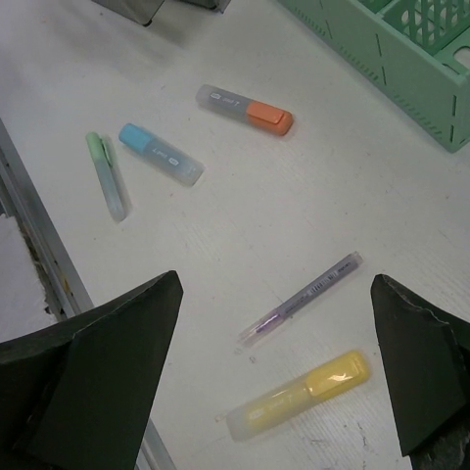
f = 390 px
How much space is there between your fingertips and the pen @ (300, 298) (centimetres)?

16.9 cm, roughly.

